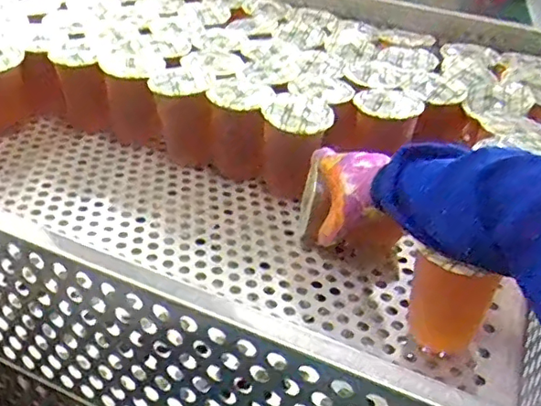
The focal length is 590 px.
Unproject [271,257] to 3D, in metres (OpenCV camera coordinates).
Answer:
(0.001, 0.064, 0.687)

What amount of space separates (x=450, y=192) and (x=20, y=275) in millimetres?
341

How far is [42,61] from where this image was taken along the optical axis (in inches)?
33.50

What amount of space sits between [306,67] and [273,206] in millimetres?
222

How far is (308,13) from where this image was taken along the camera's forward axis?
107.0cm

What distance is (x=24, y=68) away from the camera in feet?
2.828

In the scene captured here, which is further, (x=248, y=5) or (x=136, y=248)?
(x=248, y=5)

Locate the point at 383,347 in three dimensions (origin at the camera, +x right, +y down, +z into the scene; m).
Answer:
(0.111, 0.142, 0.582)

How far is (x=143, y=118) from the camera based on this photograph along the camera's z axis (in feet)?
2.737

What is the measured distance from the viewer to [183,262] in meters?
0.661

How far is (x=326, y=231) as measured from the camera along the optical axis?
0.671 m

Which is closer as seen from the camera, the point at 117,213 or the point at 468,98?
the point at 117,213

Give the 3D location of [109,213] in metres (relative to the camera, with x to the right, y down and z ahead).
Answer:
(-0.203, 0.013, 0.730)

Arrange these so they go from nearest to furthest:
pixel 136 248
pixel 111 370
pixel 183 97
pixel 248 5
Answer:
pixel 111 370 < pixel 136 248 < pixel 183 97 < pixel 248 5

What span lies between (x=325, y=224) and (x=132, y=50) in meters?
0.415

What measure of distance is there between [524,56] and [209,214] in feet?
1.855

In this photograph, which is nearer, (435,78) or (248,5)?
(435,78)

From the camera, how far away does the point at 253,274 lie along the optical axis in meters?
0.658

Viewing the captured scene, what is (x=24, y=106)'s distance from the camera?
2.946ft

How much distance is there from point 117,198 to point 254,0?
543mm

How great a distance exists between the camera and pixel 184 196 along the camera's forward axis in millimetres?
782

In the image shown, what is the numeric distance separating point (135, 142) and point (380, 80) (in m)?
0.371

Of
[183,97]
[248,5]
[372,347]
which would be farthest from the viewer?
[248,5]
